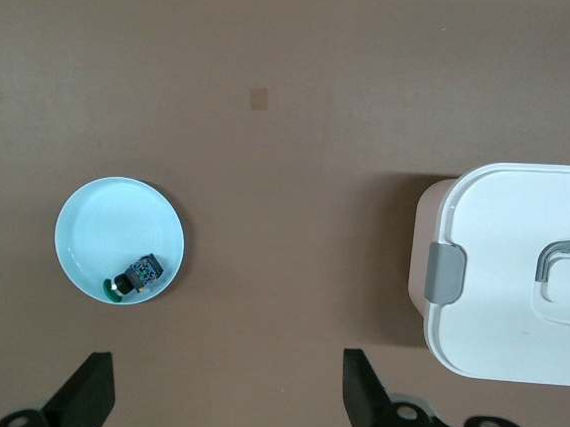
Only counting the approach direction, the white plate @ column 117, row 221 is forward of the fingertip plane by 40.0 cm.
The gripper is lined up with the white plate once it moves 19.0 cm left and 1.2 cm up.
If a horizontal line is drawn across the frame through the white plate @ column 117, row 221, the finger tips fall below it.
